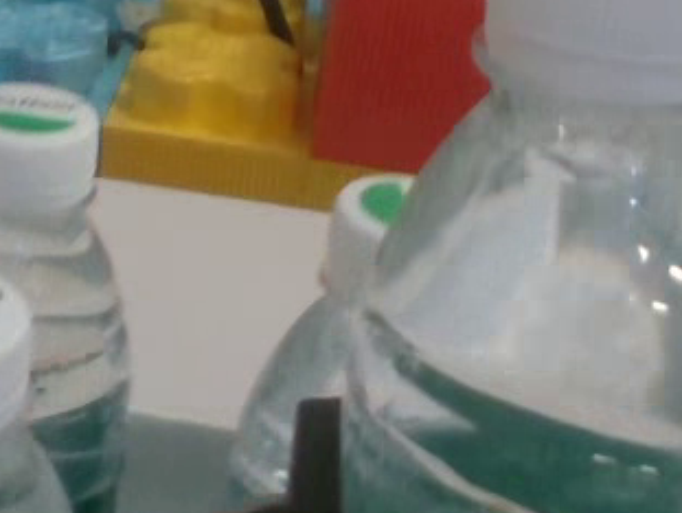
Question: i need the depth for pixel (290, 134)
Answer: 953 millimeters.

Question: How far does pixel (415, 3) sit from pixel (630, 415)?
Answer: 768 millimeters.

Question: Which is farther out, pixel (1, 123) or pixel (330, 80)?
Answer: Pixel (330, 80).

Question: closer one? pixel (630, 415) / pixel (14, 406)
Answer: Pixel (630, 415).

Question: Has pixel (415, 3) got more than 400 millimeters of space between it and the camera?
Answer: Yes.

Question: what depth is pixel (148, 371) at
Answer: 528 millimeters.

